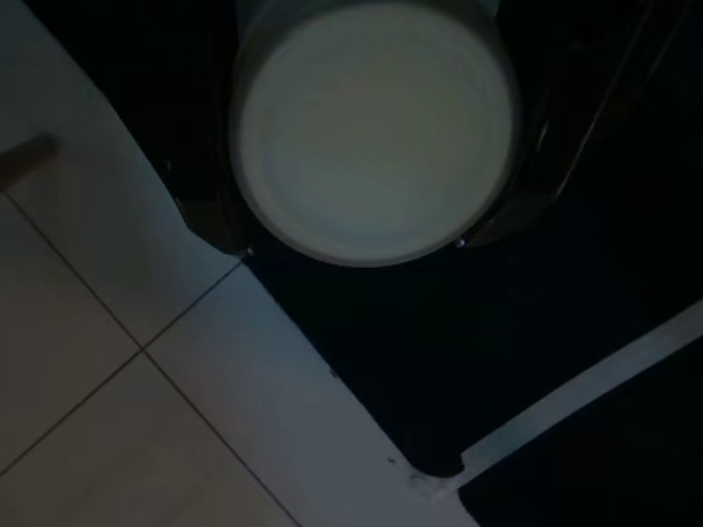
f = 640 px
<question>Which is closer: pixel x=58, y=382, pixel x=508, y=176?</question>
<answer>Pixel x=508, y=176.</answer>
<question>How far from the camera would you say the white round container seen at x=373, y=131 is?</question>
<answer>~0.073 m.</answer>
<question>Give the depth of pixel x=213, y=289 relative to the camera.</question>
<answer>~0.814 m.</answer>
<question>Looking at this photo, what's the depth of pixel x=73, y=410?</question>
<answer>~0.872 m.</answer>
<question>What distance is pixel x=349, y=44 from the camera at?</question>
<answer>~0.068 m.</answer>
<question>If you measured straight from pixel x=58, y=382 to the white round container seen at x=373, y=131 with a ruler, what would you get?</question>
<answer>~0.917 m.</answer>
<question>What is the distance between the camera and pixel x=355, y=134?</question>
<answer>~0.073 m.</answer>
